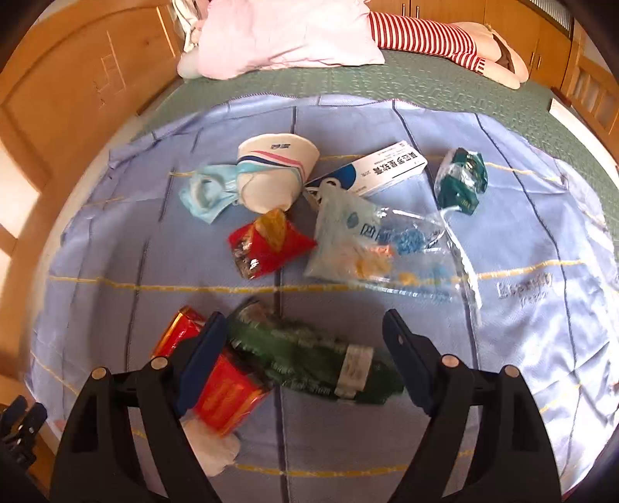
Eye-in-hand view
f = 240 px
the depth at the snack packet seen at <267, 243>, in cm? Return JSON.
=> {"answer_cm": 18.6}
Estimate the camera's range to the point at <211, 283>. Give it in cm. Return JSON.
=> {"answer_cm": 20.9}
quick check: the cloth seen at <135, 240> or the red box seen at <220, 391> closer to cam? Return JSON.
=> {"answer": "red box"}
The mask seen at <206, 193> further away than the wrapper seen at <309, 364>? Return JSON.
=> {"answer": true}
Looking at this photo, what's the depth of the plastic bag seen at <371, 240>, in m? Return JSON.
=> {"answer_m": 0.199}
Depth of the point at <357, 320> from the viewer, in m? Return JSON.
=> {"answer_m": 0.180}
